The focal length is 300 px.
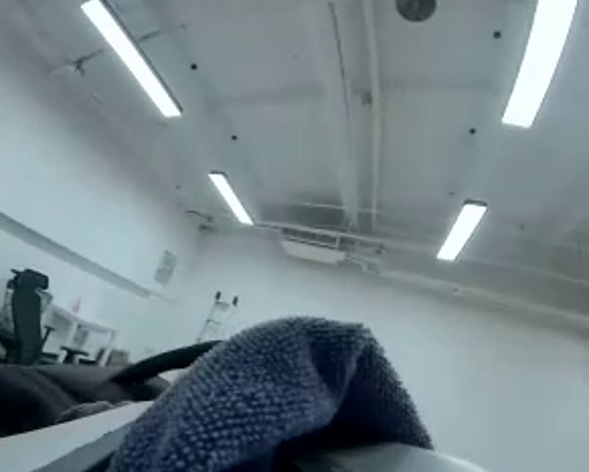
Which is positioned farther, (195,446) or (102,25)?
(102,25)

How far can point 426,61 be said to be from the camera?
2.475 m

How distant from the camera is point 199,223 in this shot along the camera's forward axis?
5.626 m

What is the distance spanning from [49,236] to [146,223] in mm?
1622

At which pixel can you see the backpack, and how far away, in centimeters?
[29, 396], 9.6 centimeters

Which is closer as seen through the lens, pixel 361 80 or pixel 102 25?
pixel 102 25

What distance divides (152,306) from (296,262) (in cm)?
262.2

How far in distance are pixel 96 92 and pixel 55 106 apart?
51.8cm

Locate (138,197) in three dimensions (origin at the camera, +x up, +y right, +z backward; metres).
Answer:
(0.593, -2.233, -4.052)

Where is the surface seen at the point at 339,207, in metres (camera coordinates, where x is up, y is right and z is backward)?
(0.395, 0.627, -4.450)

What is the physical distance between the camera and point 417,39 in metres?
2.302

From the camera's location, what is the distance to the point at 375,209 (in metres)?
4.286

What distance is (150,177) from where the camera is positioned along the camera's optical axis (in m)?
4.226

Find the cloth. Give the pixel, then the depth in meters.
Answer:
[231, 448], 0.060 meters

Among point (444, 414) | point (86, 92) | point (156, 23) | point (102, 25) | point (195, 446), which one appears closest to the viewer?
point (195, 446)

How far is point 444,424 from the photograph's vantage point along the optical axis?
3.801 m

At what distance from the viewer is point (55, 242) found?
2.886 metres

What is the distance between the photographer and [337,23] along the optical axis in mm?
2091

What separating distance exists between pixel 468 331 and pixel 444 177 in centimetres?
220.3
